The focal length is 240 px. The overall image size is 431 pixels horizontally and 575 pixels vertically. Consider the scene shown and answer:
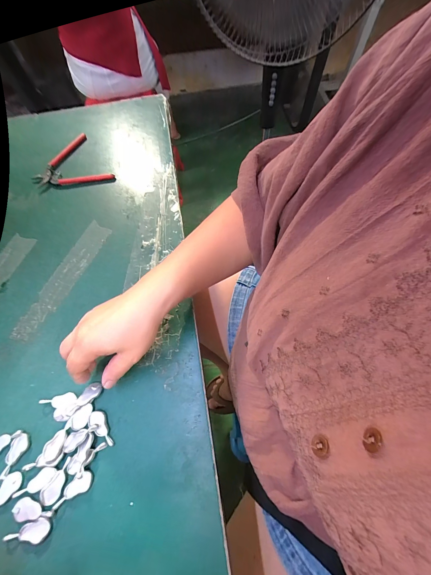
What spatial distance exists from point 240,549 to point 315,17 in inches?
33.62

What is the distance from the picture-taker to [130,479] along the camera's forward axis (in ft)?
0.827

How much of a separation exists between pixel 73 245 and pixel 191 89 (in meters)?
1.848

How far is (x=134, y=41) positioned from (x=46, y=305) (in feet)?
3.157

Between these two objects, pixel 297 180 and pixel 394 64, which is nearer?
pixel 394 64

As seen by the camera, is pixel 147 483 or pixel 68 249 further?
pixel 68 249

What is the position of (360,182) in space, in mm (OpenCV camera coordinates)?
(99, -71, 166)

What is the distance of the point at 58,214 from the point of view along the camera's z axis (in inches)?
16.29

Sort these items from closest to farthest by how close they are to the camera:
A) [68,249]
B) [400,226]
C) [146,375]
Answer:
1. [400,226]
2. [146,375]
3. [68,249]

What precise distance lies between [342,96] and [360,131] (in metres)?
0.044

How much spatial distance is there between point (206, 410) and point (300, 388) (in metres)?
0.139

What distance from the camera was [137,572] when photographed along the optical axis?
0.224m

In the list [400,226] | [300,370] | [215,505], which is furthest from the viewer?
[215,505]

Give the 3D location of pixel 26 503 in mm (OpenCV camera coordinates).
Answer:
(-190, 217, 246)

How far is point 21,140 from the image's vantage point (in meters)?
0.501

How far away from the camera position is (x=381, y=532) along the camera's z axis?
0.124m

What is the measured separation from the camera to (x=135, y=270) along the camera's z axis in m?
0.361

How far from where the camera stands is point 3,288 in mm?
360

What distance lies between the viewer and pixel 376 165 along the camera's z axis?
6.17 inches

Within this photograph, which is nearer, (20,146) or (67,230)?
(67,230)

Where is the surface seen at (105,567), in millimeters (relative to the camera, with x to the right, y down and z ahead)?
(-102, 259, 227)

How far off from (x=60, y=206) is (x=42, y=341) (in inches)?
9.25

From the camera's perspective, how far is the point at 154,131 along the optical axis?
19.51 inches
